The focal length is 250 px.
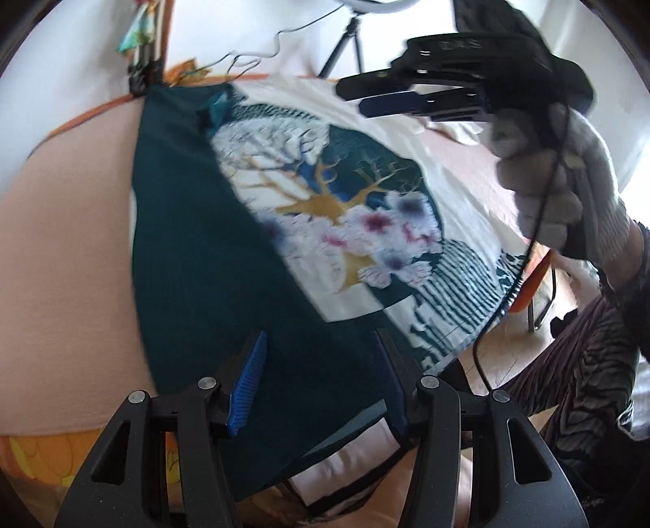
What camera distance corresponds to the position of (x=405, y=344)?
0.442ft

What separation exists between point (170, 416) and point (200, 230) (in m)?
0.115

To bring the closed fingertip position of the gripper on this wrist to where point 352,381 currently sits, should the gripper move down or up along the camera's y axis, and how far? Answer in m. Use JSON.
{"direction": "down", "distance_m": 0.021}

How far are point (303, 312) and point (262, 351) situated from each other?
0.034 metres

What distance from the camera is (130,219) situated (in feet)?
0.463

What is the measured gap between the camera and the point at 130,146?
0.633 ft

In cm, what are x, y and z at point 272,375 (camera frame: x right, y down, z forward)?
(-2.3, 4.9, 10.9)

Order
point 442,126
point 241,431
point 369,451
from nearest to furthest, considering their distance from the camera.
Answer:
point 241,431
point 369,451
point 442,126

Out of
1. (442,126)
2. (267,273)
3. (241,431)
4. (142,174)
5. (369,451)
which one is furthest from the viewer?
(442,126)

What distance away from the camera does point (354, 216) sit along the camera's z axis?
183 millimetres

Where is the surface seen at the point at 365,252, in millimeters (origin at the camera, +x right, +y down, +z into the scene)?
(30, -12, 165)

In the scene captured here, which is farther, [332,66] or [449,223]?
[332,66]

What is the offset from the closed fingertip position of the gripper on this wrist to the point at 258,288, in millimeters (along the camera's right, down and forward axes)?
(-33, -25, 2)

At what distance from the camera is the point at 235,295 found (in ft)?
0.417

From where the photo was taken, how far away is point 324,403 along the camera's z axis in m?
0.107

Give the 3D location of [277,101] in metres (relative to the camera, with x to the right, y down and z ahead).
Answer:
(-0.063, -0.245, 0.298)

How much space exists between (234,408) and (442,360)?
12.4 cm

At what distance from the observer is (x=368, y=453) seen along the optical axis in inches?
13.88

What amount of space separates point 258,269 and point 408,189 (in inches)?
6.49

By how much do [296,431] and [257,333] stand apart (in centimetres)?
5.0

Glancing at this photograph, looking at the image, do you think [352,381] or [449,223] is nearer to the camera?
[352,381]

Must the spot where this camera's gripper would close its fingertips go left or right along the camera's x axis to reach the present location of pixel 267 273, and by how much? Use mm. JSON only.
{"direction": "left", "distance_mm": 30}

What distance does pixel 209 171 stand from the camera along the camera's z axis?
179 mm

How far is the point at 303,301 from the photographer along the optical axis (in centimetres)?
13.4

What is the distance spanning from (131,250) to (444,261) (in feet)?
0.741

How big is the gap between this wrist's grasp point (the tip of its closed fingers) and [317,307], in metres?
0.016

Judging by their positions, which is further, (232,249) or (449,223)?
(449,223)
